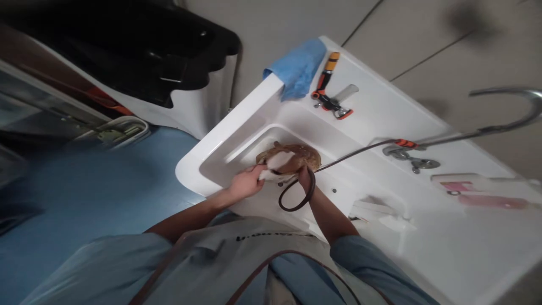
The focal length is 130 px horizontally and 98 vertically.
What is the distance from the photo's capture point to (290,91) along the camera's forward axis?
0.437m

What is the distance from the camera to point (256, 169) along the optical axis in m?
0.359

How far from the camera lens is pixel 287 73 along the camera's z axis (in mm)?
370

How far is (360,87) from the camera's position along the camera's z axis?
470 millimetres

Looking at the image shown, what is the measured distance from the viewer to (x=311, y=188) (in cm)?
43.2

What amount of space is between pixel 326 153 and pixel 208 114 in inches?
34.39

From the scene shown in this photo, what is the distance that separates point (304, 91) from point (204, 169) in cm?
58.3

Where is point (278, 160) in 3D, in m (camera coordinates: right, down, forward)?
(0.034, 0.022, 0.394)

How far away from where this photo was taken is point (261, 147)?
31.68 inches

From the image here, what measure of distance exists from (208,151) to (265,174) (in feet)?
0.624

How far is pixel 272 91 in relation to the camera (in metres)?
0.377

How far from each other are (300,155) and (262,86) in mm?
302

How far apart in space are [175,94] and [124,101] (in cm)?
61.2

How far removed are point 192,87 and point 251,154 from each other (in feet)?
1.644

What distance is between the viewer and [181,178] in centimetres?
37.1

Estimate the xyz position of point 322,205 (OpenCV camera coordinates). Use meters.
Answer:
(0.166, 0.202, 0.400)

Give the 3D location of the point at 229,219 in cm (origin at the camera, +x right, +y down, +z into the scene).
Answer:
(-9.4, 21.2, 32.5)

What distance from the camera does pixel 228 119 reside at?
38.9 cm
